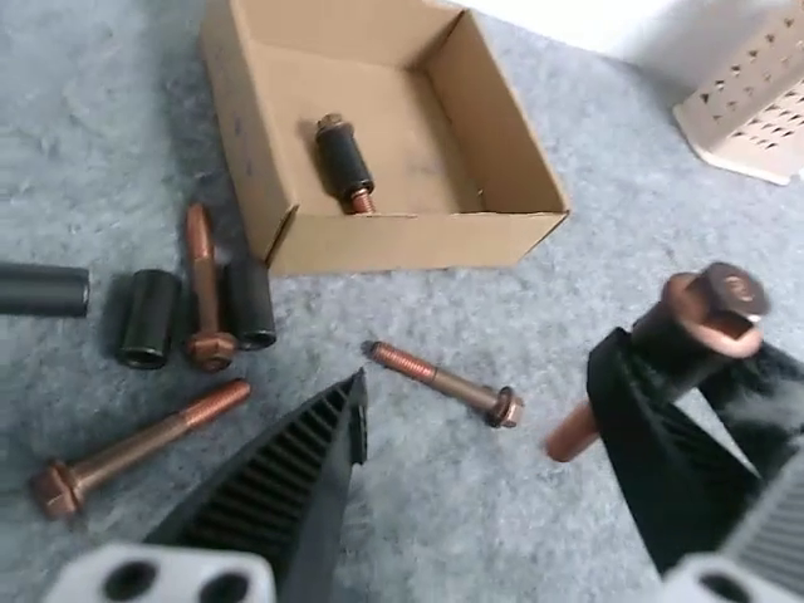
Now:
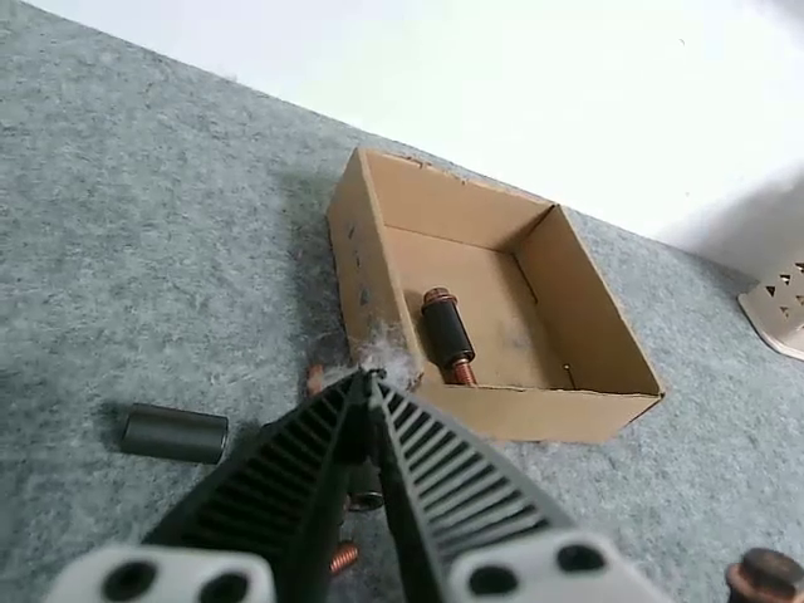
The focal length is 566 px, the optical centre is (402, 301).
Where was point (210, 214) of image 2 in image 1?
[51, 42]
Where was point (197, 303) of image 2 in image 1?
[46, 147]
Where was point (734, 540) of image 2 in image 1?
hidden
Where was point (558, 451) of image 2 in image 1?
[466, 276]
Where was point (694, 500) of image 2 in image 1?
[603, 312]
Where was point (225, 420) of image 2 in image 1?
[86, 271]
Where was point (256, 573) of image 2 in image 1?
on the gripper
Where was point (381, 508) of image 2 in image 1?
[274, 345]
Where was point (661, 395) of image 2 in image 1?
[567, 211]
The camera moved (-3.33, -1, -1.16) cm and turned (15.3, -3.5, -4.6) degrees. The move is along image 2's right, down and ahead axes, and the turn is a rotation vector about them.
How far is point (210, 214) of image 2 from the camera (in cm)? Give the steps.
In image 1: (51, 42)
Lens distortion: small
Without the rotation = (51, 42) rotated by (-15.3, 3.5, 4.6) degrees = (137, 191)
Shift in x = 137 - 210 = -73 px
Pixels from centre = 137 - 402 = -265 px
Depth = (focal length * move right - pixels from centre * move ahead) / shift = (566 * (-3.33) - (-265) * (-1.16)) / (-73) = (-1884.78 - 307.4) / (-73) = -2192.18 / (-73) = 30.0 cm
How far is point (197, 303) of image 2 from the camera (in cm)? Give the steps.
In image 1: (46, 147)
Lens distortion: small
Without the rotation = (46, 147) rotated by (-15.3, 3.5, 4.6) degrees = (112, 280)
Shift in x = 112 - 197 = -85 px
Pixels from centre = 112 - 402 = -290 px
Depth = (focal length * move right - pixels from centre * move ahead) / shift = (566 * (-3.33) - (-290) * (-1.16)) / (-85) = (-1884.78 - 336.4) / (-85) = -2221.18 / (-85) = 26.1 cm
